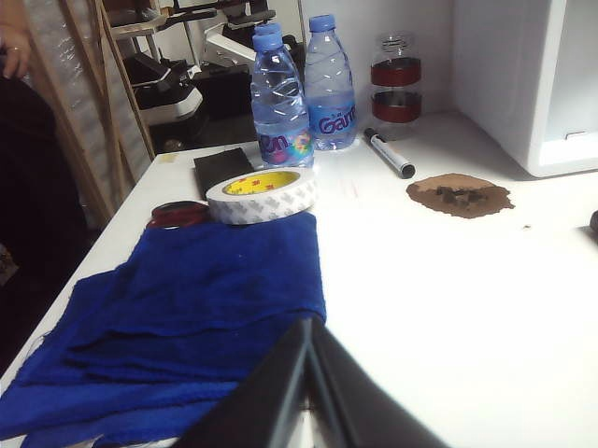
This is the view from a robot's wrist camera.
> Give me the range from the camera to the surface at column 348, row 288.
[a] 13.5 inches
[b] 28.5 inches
a
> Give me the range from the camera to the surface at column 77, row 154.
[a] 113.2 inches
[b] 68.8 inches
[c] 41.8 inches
b
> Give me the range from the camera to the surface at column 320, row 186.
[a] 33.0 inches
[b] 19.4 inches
b
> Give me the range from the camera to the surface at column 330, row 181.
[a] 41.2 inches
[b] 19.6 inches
b
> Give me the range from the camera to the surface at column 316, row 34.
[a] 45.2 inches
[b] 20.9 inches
b
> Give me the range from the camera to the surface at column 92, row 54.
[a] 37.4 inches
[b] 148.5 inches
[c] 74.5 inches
c
